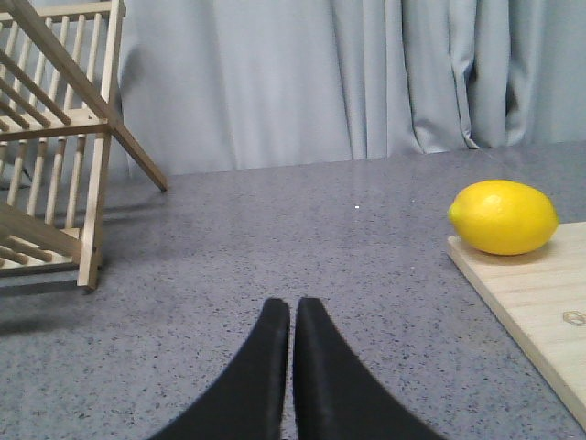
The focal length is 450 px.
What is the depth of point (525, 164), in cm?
66.3
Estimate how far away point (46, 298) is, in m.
0.440
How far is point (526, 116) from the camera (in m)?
0.724
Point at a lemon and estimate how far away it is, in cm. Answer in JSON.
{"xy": [504, 217], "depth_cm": 36.2}
